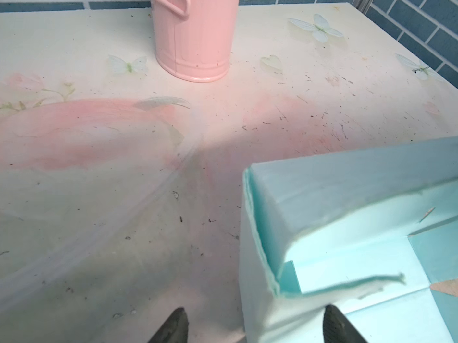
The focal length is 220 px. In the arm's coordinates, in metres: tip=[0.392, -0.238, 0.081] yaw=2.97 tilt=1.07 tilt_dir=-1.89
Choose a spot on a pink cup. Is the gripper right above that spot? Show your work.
Pink cup: at (194, 3)
Going straight down, the gripper lands at: (225, 328)
Offset right in the picture ~ -0.057 m
Offset up in the picture ~ 0.242 m
Picture right, in the arm's axes = (cos(yaw), sin(yaw)) = (cos(2.97), sin(2.97)) = (-0.985, 0.171)
Picture up, in the arm's axes = (-sin(yaw), cos(yaw)) = (-0.171, -0.985)
Move = offset right * picture right + offset up * picture up = -0.057 * (-0.985, 0.171) + 0.242 * (-0.171, -0.985) = (0.015, -0.248) m
New position = tip + move = (0.392, -0.238) + (0.015, -0.248) = (0.407, -0.486) m
Length of the move = sqrt(0.015**2 + (-0.248)**2) = 0.248 m
Lined up (within 0.02 m)? 0.248 >= 0.02, so no
